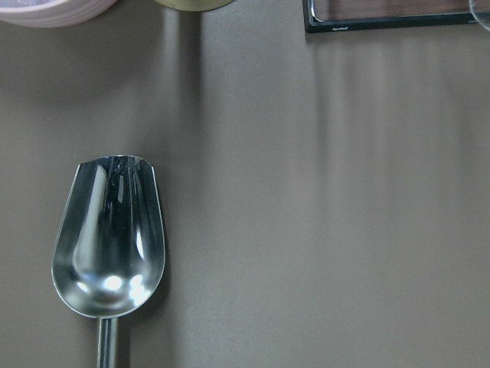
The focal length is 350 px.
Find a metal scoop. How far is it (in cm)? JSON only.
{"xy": [109, 238], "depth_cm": 32.0}
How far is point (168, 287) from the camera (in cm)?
35.0
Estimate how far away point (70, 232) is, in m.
0.313
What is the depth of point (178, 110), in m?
0.355
